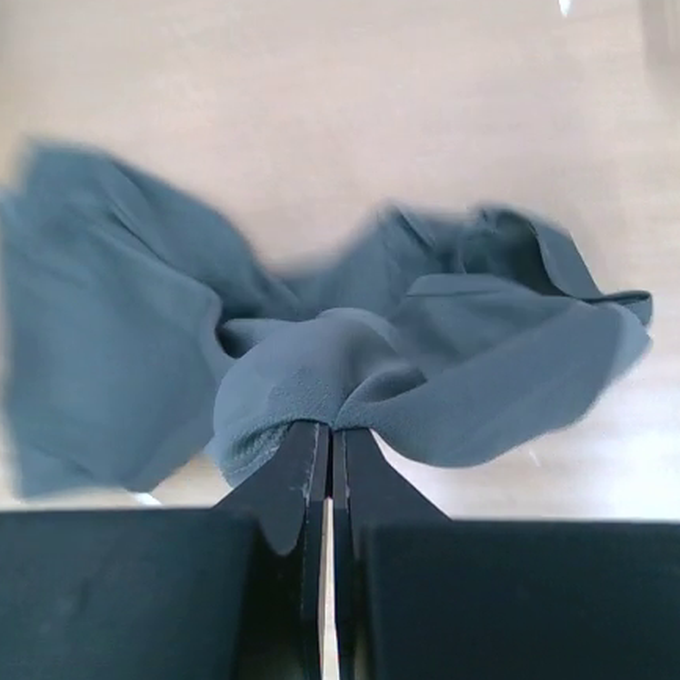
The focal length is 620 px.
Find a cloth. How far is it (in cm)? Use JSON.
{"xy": [457, 336], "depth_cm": 38.6}
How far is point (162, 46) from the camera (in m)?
0.516
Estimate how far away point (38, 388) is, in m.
0.494
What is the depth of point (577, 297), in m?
0.393
